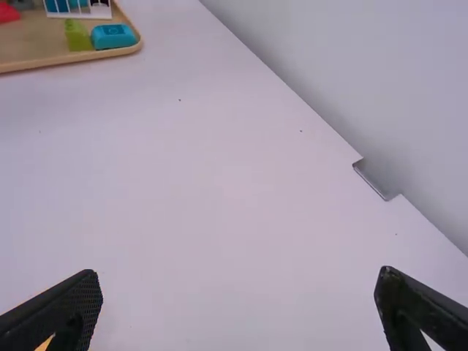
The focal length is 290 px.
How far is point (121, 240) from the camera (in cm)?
26.6
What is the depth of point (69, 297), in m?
0.08
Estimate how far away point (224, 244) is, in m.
0.28
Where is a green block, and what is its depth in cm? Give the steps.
Position in the image: (77, 35)
Endpoints: (66, 37), (88, 32)
Size in pixels = √((88 - 66)² + (37 - 32)²) = 23 px
Physical size ≈ 3.2 cm
Distance from the camera = focal length × physical size / size in pixels = 290 × 3.2 / 23 = 40.3 cm
